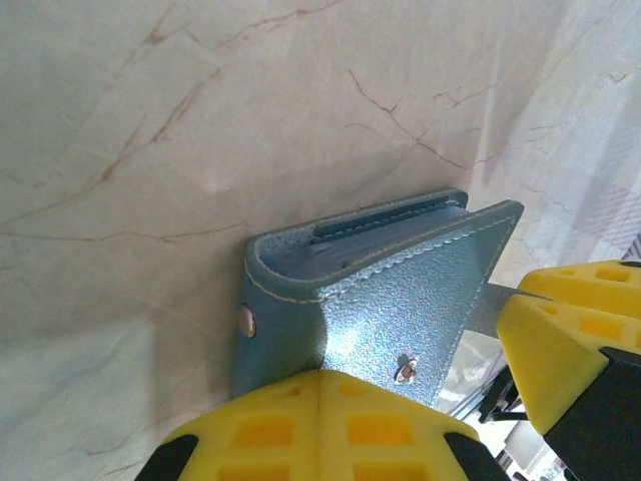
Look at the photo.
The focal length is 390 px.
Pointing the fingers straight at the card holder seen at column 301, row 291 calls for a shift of 0.3 cm left and 3.6 cm up.
